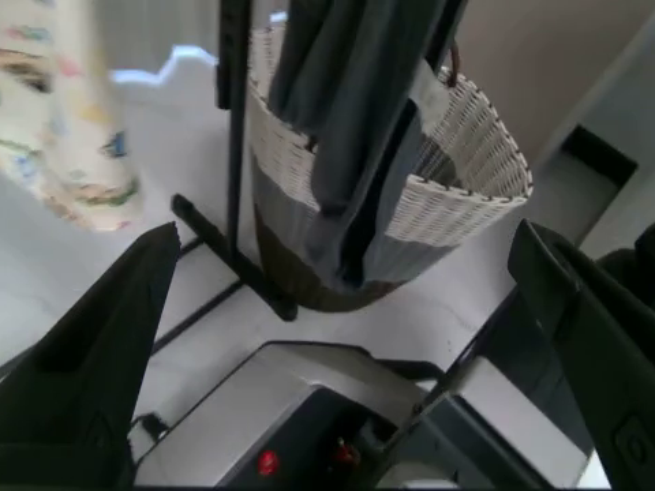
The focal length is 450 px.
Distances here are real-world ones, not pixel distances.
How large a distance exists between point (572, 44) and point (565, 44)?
16 millimetres

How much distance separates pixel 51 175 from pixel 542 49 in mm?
1279

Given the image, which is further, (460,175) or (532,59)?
(532,59)

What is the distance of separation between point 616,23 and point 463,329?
83.9 cm

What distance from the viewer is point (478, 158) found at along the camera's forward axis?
0.795 meters

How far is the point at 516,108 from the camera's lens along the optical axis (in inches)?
52.26

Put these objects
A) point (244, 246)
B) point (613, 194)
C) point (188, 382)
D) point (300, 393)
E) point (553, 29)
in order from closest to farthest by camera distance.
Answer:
1. point (300, 393)
2. point (188, 382)
3. point (244, 246)
4. point (553, 29)
5. point (613, 194)

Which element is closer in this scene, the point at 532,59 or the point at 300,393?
the point at 300,393

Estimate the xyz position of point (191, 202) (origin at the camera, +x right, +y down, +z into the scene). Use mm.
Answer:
(-321, -103, 1039)

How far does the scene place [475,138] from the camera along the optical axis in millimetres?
794

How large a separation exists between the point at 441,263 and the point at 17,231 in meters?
0.972

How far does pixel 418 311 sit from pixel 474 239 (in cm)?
28.7

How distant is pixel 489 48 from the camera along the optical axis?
1.284 meters

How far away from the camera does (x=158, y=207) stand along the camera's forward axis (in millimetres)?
1030

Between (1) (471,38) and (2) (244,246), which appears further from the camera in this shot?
(1) (471,38)

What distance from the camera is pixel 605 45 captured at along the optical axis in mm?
1139

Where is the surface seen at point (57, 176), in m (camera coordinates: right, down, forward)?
(-0.202, -0.052, 0.322)

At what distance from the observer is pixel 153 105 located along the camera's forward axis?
1193 mm

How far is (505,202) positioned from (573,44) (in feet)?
2.633

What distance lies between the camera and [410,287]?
105.7 cm

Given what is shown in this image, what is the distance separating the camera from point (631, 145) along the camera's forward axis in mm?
1353

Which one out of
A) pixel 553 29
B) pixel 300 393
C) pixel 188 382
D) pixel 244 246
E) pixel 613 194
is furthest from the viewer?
pixel 613 194

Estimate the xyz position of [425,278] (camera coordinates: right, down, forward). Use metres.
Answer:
(0.234, 0.080, 1.078)
